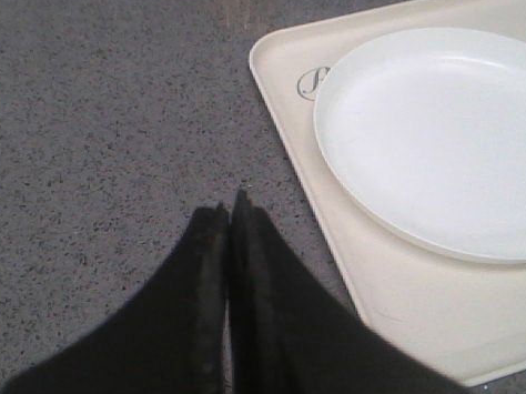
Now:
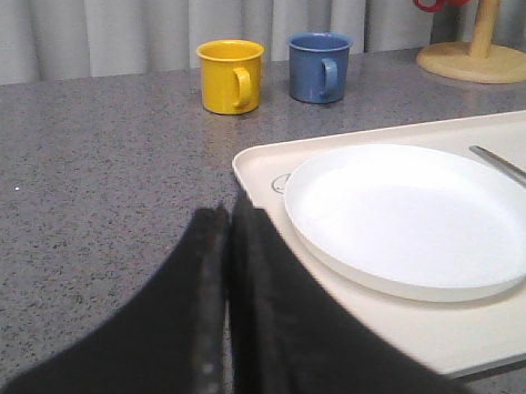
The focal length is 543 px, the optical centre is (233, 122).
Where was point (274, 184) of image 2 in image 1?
[300, 86]
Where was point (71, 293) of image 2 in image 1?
[73, 251]
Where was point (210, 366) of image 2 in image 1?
on the gripper
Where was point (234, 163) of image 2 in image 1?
[250, 58]
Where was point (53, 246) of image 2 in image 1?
[48, 184]
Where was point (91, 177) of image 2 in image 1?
[82, 76]
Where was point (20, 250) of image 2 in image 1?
[10, 189]
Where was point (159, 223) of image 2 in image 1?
[166, 147]
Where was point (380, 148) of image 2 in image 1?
[430, 32]
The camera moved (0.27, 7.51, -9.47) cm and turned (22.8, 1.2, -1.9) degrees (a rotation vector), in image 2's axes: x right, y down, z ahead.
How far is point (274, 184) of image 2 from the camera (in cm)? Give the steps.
In image 1: (300, 86)
Lens distortion: small
Without the rotation = (300, 86) rotated by (-22.8, -1.2, 1.9) degrees = (289, 311)
Shift in y = 311 − 184 = 127 px
Pixels from centre = 311 − 122 = 189 px
Depth = (focal length × move down − pixels from centre × move ahead) ÷ shift = (543 × 7.51 − 189 × (-9.47)) ÷ 127 = (4077.93 − (-1789.83)) ÷ 127 = 5867.76 ÷ 127 = 46.2 cm
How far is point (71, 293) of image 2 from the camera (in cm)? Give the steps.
In image 1: (73, 251)
Lens distortion: small
Without the rotation = (73, 251) rotated by (-22.8, -1.2, 1.9) degrees = (17, 514)
Shift in y = 514 − 293 = 221 px
Pixels from centre = 514 − 122 = 392 px
Depth = (focal length × move down − pixels from centre × move ahead) ÷ shift = (543 × 7.51 − 392 × (-9.47)) ÷ 221 = (4077.93 − (-3712.24)) ÷ 221 = 7790.17 ÷ 221 = 35.2 cm
